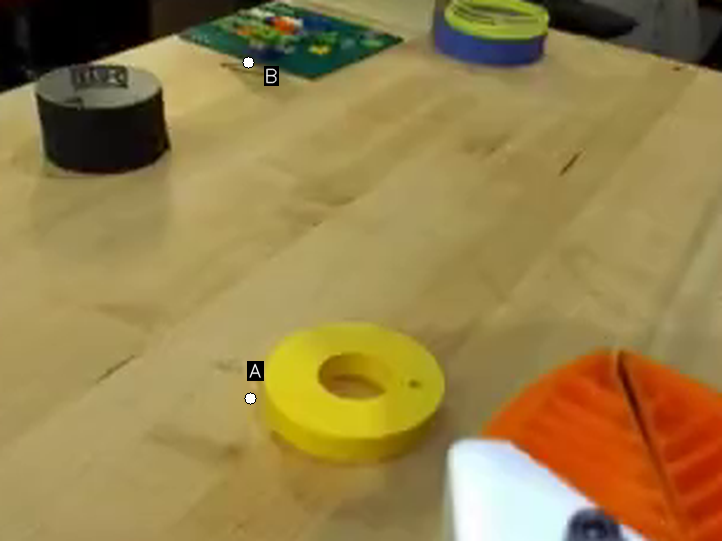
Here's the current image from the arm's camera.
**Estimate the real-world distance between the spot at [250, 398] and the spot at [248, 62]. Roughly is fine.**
48 cm.

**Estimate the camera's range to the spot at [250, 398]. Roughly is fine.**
43 cm.

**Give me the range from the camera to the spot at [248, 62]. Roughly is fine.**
83 cm.

